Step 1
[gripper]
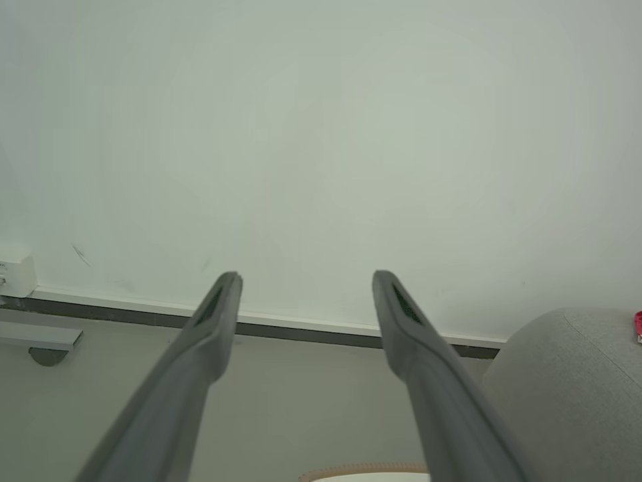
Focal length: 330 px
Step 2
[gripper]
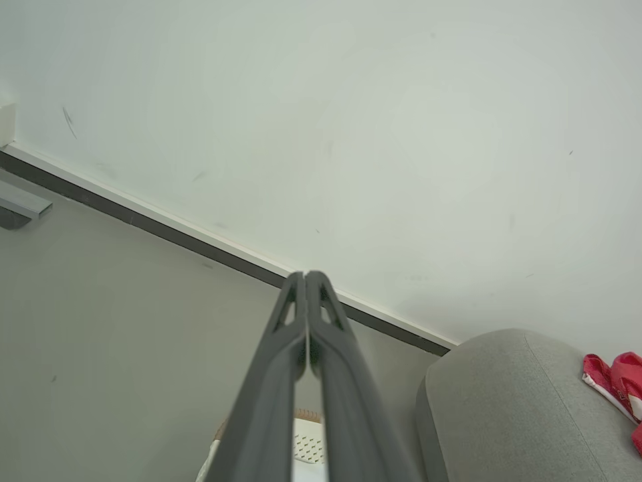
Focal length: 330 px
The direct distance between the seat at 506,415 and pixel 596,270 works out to 20.3 in.
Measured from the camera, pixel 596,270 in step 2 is 31.8 in away.
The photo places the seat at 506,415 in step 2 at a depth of 20.2 in.
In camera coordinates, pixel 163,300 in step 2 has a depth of 24.7 in.
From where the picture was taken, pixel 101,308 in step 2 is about 21.5 in away.
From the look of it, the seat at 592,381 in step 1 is 18.6 in from the camera.
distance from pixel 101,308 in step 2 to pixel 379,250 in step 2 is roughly 22.9 in
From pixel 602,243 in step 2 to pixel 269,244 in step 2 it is 30.0 in.
